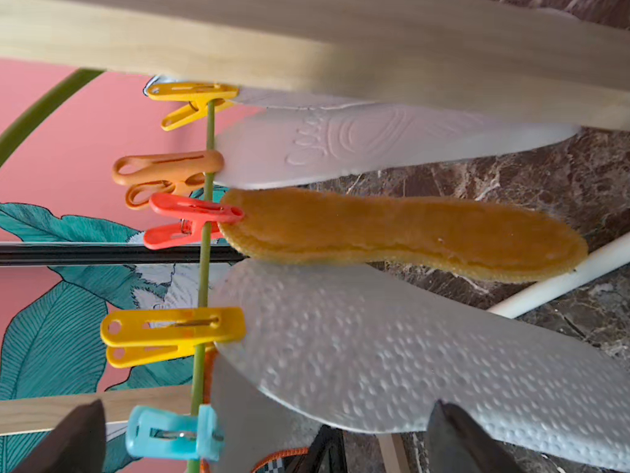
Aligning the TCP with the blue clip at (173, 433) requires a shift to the left.
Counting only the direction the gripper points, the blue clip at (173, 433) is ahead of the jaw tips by 39mm.
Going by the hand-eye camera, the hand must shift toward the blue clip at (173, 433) down.
